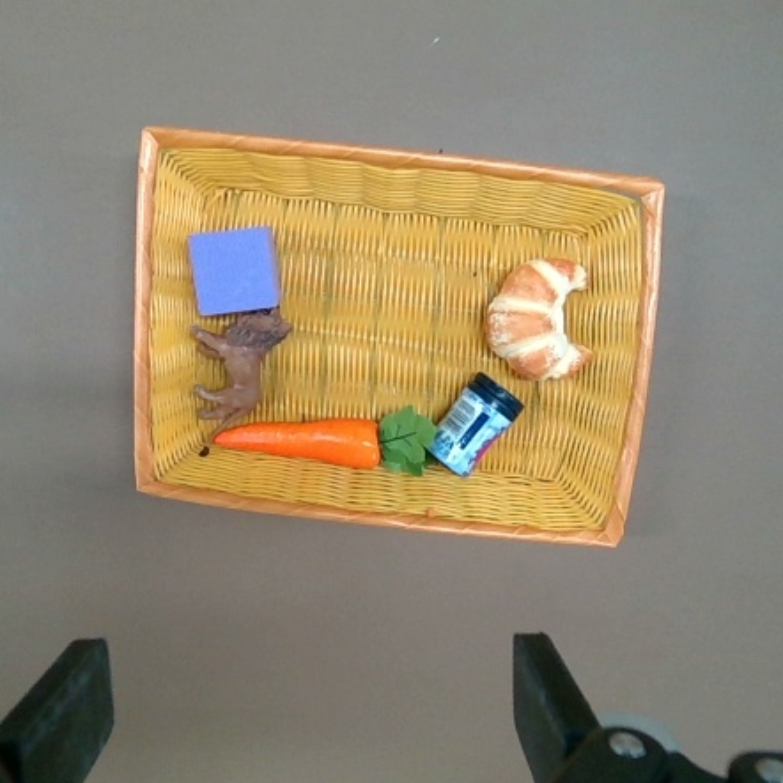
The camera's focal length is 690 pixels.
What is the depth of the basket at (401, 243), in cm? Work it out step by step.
True span: about 39.4 cm
Edges: (135, 313), (648, 363)
Span in the image = sqrt((648 - 135)^2 + (363 - 313)^2) = 515 px
Distance = focal length * true span / span in the image = 690 * 39.4 / 515 = 52.8 cm
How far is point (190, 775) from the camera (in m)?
0.642
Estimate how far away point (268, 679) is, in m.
0.628
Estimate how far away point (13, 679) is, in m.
0.632
